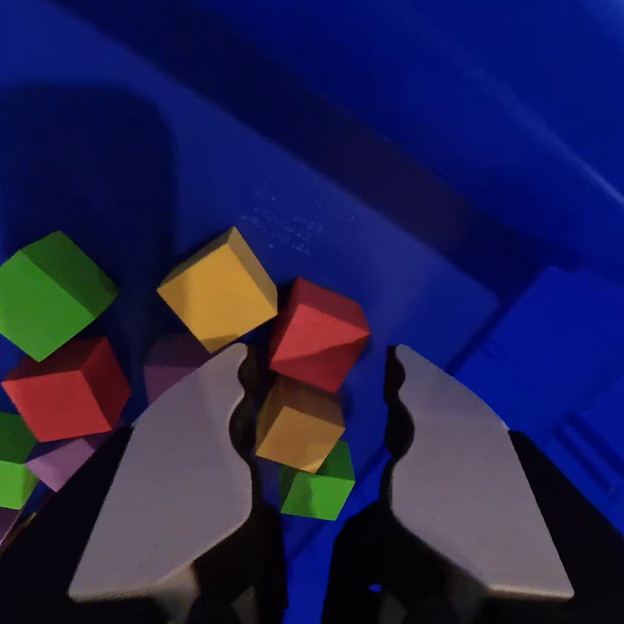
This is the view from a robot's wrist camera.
**Question:** What's the distance from my viewpoint to the spot at (609, 209)?
**Answer:** 8.2 cm.

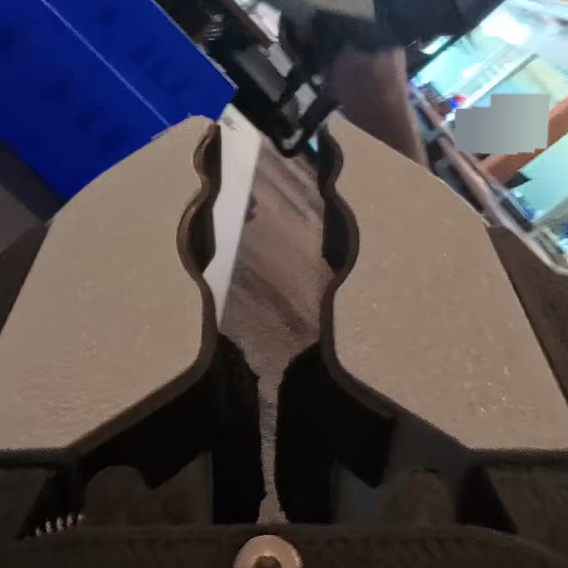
**Question:** What's the distance from my viewpoint to the spot at (192, 500)?
**Answer:** 17.5 cm.

